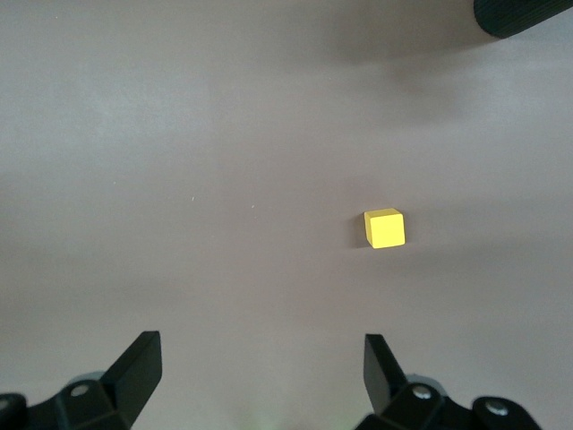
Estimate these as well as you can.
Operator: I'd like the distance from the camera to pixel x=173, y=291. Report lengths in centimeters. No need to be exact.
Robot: 60
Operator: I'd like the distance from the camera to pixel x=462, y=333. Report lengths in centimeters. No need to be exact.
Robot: 61
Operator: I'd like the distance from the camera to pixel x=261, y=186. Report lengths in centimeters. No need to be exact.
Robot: 56
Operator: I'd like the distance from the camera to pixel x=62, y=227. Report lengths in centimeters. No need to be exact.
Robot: 58
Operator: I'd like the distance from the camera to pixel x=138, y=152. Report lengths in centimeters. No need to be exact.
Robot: 56
